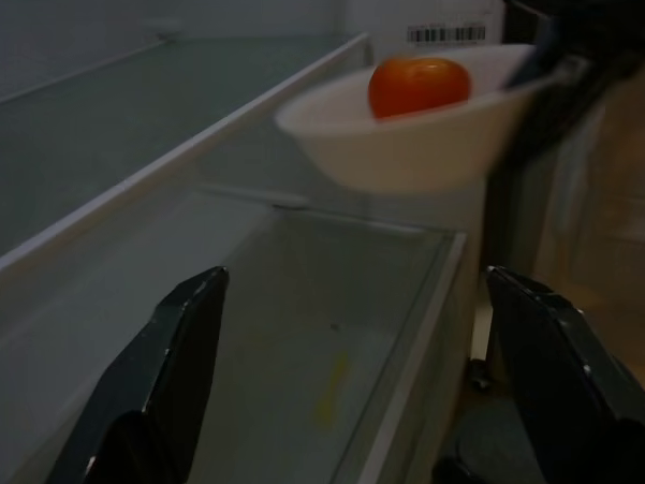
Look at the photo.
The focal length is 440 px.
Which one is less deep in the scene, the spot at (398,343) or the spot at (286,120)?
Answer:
spot at (286,120)
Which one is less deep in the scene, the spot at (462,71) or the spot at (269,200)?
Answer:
spot at (462,71)
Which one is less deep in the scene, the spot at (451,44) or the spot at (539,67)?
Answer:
spot at (539,67)
